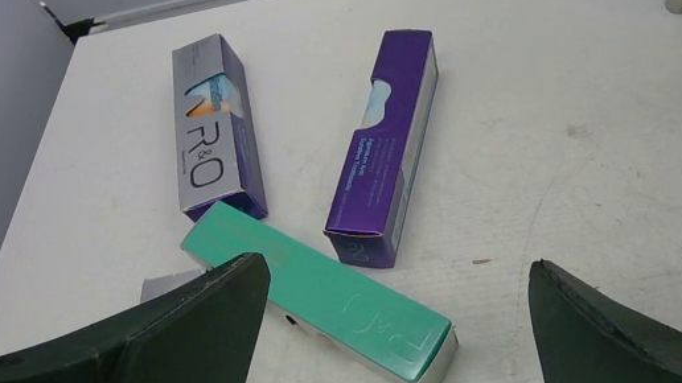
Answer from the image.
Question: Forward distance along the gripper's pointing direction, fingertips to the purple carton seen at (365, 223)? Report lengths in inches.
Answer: 4.6 in

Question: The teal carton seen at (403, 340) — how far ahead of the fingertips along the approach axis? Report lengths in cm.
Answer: 4.1 cm

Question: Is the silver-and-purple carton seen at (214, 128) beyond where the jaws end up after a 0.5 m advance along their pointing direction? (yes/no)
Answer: No

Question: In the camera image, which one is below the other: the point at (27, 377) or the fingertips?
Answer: The point at (27, 377)

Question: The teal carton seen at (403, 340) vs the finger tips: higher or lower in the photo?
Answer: Lower

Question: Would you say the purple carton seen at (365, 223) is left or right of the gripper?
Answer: Left

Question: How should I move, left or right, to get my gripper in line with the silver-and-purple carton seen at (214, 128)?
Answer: Left

